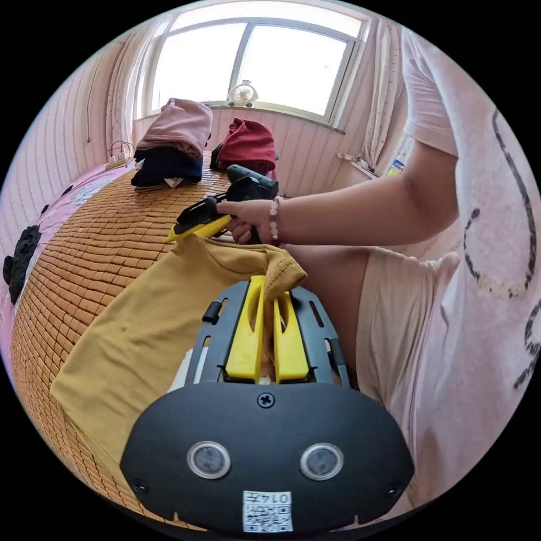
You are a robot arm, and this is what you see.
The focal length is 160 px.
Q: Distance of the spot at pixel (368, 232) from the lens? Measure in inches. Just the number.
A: 7.1
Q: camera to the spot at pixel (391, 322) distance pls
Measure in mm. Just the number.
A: 160
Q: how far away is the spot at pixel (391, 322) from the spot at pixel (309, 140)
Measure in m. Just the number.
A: 1.616
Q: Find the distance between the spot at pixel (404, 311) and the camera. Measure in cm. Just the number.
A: 15.2
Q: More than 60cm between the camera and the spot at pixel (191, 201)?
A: No
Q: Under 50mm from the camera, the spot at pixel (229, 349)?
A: No
